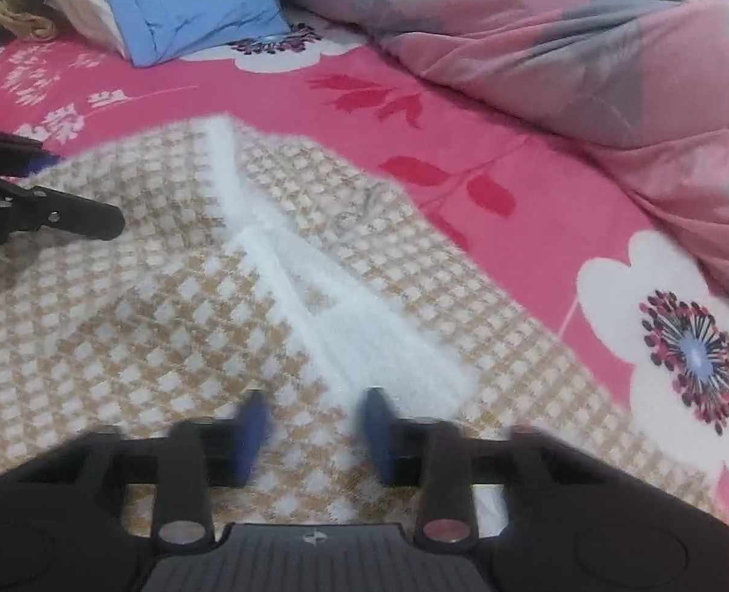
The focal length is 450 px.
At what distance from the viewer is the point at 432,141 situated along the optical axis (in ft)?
1.356

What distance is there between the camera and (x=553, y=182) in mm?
408

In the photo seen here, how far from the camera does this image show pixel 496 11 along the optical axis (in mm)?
409

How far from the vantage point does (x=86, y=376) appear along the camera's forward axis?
0.162 meters

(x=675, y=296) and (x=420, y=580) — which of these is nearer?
(x=420, y=580)

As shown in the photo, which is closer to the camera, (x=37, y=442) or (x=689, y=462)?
(x=37, y=442)

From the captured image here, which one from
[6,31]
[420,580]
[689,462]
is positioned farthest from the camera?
[6,31]

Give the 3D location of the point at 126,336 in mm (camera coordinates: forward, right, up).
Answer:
(175, -100, -18)

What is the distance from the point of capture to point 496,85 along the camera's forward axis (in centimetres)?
43.2

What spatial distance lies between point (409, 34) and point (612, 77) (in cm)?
24.4

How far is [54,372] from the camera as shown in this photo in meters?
0.160

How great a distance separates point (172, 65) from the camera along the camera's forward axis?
1.435 ft

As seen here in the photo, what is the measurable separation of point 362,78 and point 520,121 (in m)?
0.185

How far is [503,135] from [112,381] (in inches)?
16.79

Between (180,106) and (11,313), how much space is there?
27.1 centimetres

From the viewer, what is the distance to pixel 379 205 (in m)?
0.254

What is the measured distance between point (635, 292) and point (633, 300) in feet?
0.042

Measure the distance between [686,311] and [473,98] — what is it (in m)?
0.318

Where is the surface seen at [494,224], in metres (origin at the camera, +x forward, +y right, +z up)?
(0.349, 0.104, 0.056)

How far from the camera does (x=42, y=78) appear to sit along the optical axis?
1.247ft

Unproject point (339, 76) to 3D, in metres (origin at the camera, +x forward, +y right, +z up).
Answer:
(0.474, -0.024, 0.248)

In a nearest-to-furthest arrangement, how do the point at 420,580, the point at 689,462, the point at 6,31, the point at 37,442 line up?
the point at 420,580
the point at 37,442
the point at 689,462
the point at 6,31
